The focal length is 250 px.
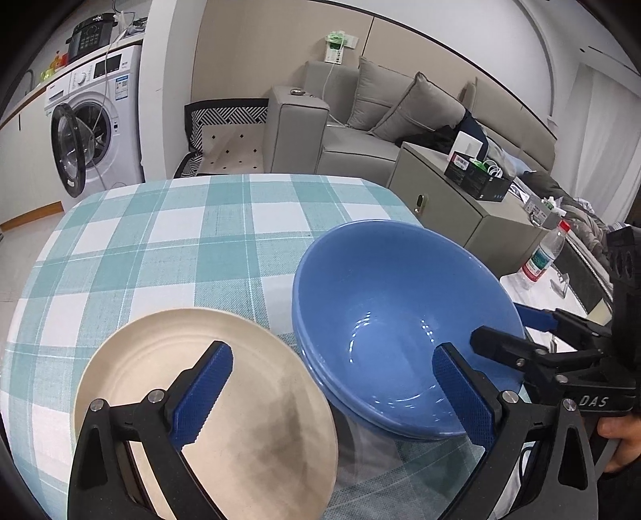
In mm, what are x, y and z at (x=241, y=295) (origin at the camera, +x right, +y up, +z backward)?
(-93, -19, -240)

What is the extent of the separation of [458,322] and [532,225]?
63.0 cm

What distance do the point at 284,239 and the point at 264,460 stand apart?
0.835ft

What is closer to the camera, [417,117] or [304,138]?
[304,138]

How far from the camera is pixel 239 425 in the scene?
0.148 m

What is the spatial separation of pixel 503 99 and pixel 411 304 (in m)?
2.360

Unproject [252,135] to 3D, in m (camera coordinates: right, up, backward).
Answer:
(-0.524, 0.943, -1.380)

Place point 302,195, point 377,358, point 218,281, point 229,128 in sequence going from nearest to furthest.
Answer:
1. point 377,358
2. point 218,281
3. point 302,195
4. point 229,128

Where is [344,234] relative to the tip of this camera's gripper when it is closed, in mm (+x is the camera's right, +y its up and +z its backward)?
(10, 67, -49)

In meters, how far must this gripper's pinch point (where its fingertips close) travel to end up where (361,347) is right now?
0.076

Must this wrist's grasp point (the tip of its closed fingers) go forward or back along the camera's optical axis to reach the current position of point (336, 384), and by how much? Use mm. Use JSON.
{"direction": "back", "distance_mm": 30}

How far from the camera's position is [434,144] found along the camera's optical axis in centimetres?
103.3

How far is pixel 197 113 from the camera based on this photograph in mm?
1109

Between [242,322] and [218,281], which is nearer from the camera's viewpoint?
[242,322]

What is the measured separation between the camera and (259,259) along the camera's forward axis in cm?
28.0

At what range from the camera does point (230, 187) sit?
37.4 centimetres

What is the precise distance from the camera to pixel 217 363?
0.093 meters

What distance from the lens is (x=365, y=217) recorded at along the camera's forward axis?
392 millimetres

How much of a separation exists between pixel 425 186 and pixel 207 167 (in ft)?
4.422

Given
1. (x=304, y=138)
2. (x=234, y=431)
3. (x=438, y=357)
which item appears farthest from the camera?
(x=304, y=138)

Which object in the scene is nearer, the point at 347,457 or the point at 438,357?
the point at 438,357

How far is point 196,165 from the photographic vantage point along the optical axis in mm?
1290

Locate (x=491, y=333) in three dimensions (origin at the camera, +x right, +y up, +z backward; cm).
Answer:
(9.8, -3.5, -12.5)

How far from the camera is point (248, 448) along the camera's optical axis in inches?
5.34

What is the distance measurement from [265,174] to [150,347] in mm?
368

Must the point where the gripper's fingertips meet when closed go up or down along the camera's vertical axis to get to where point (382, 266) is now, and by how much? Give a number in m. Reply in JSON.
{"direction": "up", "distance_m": 0.045}

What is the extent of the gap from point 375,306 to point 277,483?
0.168 m
